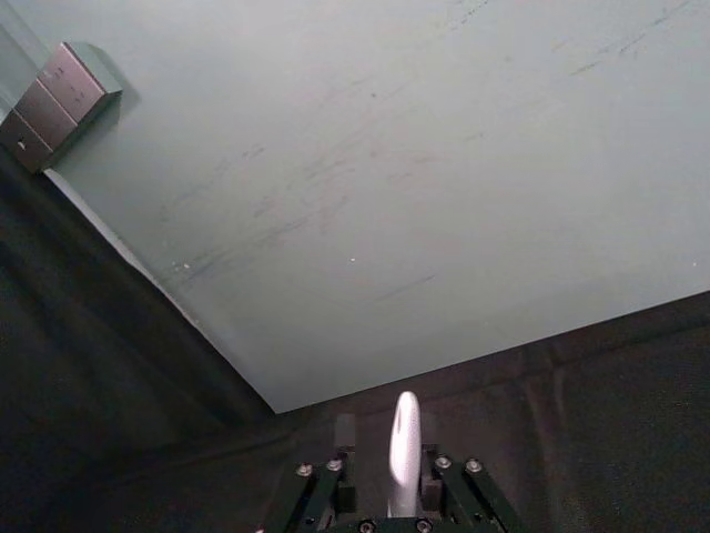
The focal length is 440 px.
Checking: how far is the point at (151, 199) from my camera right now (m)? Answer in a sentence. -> The distance from the camera to the point at (151, 199) is 0.818 meters.
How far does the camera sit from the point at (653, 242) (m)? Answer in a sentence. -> In this image, the depth of the point at (653, 242) is roughly 0.636 meters.
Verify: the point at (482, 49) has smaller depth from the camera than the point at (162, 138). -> yep
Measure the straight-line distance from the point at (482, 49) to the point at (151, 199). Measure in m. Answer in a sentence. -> As the crow flies, the point at (482, 49) to the point at (151, 199) is 0.623 meters.
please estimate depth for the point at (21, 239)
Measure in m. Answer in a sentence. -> From where the picture was taken, the point at (21, 239) is about 0.801 meters away.
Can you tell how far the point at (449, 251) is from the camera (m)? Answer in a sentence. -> The estimated depth of the point at (449, 251) from the camera is 0.721 meters.
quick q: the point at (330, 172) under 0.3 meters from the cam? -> nope
